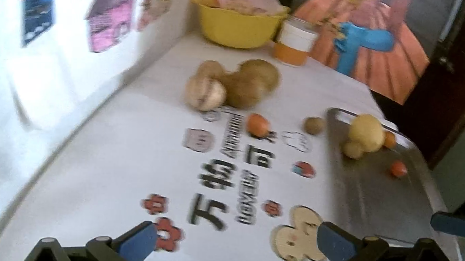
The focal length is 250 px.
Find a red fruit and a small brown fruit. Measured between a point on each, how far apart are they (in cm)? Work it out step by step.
Red fruit: at (397, 169), depth ≈ 31.9 cm
Small brown fruit: at (313, 125), depth ≈ 33.9 cm
Difference in the image plane ≈ 14.6 cm
Depth difference = 33.9 − 31.9 = 2.0 cm
Distance = √(difference in the image plane² + depth difference²) = √(14.6² + 2.0²) = 14.7 cm
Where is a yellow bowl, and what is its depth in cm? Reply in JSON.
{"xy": [226, 27], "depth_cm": 45.0}
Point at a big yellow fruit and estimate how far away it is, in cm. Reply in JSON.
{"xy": [366, 130], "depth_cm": 32.6}
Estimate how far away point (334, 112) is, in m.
0.405
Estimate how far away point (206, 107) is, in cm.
30.3
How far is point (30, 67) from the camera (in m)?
0.133
